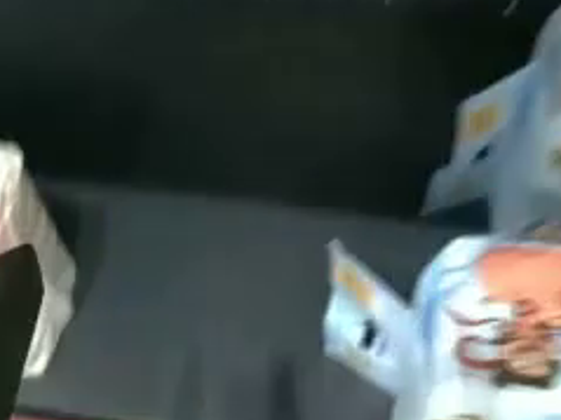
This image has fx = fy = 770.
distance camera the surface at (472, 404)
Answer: 0.26 m
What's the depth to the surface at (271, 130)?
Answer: 0.45 m
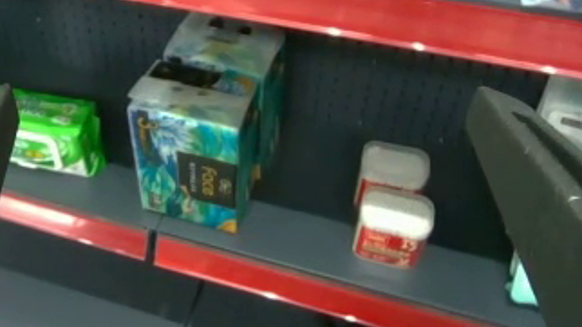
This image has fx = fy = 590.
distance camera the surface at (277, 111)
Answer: 0.79 m
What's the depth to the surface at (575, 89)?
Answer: 0.76 m
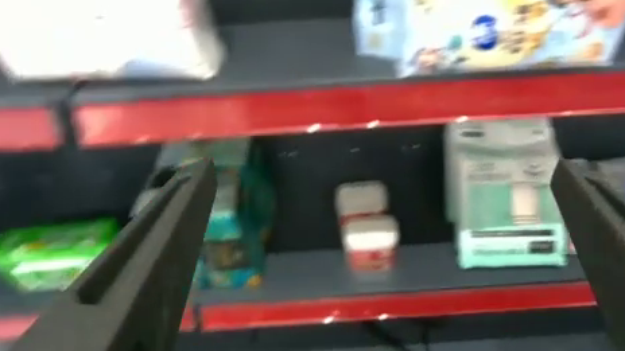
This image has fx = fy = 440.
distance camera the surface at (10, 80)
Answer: 0.47 m
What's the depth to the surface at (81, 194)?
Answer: 0.81 m
